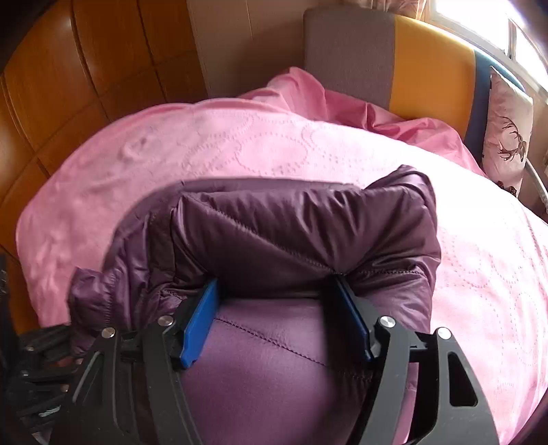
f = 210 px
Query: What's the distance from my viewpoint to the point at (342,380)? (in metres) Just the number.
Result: 0.077
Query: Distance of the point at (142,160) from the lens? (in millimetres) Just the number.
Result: 351
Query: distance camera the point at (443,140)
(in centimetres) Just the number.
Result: 53.3
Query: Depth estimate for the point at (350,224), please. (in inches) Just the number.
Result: 4.2
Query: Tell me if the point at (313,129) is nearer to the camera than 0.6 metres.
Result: Yes
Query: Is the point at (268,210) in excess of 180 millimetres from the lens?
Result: No
